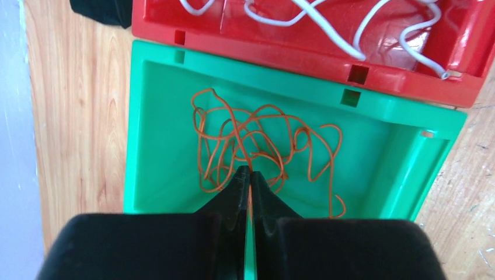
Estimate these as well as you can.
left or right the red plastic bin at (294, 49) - right
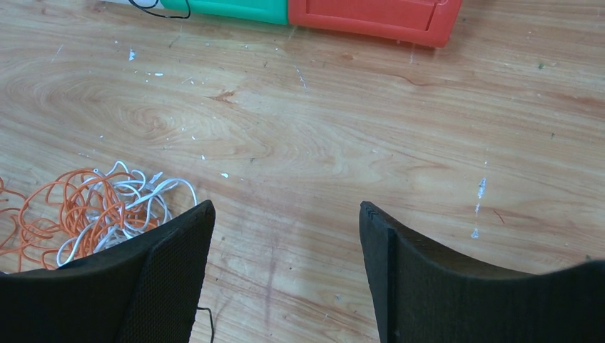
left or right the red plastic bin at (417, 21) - right
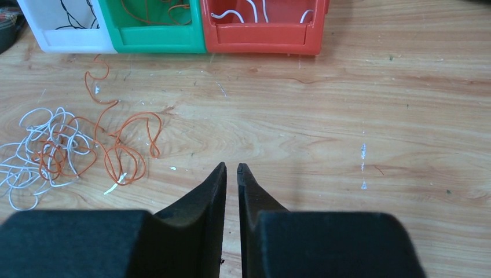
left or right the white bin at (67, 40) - left
